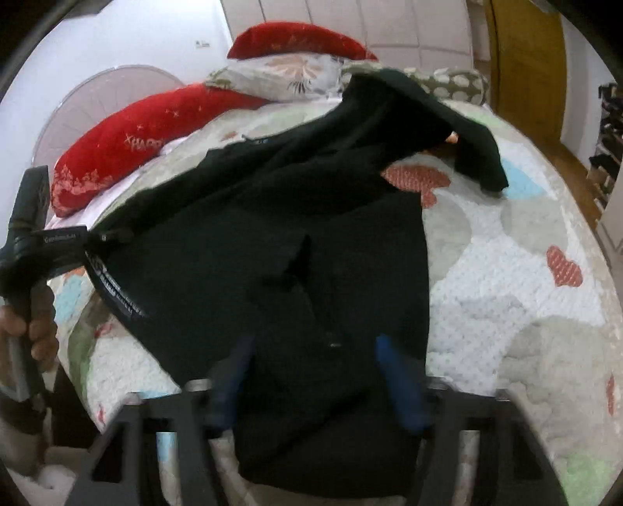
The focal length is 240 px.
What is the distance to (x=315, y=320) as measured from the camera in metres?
0.126

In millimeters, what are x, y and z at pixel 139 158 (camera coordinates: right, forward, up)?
(-574, 571, 393)

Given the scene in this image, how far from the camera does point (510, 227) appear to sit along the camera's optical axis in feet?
0.473

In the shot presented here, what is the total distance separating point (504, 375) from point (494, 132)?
382 mm

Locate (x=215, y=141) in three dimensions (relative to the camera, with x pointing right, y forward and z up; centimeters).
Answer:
(-21.9, 44.7, 30.5)

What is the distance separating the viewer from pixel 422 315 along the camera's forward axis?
4.62 inches

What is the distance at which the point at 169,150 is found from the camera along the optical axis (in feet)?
1.900

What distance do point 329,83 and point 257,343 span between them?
0.769m

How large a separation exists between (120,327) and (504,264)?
1.012 ft

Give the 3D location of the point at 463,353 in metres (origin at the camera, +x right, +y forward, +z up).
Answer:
(0.078, 0.102, -0.040)

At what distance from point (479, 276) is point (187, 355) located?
18.8 centimetres

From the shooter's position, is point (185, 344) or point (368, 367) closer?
point (368, 367)

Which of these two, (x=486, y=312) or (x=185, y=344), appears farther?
(x=185, y=344)

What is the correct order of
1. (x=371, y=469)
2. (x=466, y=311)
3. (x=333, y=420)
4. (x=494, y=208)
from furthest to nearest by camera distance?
(x=494, y=208)
(x=466, y=311)
(x=333, y=420)
(x=371, y=469)

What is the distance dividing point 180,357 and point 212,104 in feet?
2.543

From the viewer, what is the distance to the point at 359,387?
0.100 metres

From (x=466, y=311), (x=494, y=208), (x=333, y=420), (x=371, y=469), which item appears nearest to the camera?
(x=371, y=469)

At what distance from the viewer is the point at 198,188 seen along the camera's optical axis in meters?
0.215

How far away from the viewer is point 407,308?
121mm

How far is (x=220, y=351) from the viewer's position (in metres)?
0.125

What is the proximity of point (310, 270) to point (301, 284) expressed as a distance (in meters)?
0.013

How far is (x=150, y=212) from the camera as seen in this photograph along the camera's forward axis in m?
0.210

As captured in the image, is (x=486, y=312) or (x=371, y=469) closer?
(x=371, y=469)
